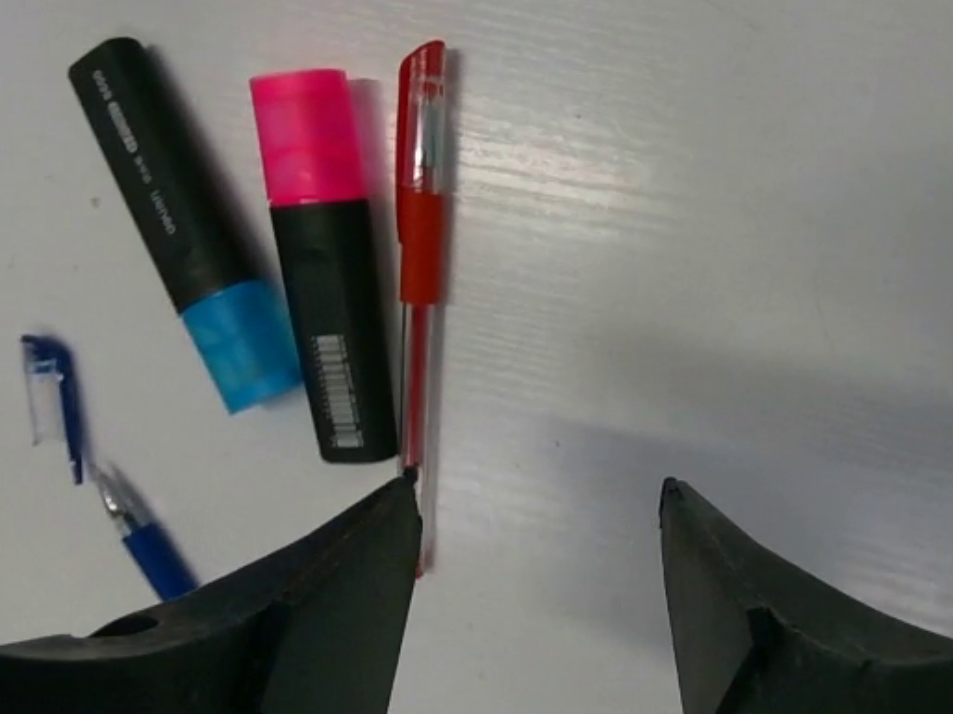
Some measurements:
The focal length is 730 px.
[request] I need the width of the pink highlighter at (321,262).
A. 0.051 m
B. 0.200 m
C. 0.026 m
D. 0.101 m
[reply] C.
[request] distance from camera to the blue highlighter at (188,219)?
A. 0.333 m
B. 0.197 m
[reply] B.
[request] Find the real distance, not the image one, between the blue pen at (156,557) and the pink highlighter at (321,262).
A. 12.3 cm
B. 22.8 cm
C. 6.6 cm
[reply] A.
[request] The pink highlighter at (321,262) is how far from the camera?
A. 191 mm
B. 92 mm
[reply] A.
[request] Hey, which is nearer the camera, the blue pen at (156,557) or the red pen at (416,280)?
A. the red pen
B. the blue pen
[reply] A.
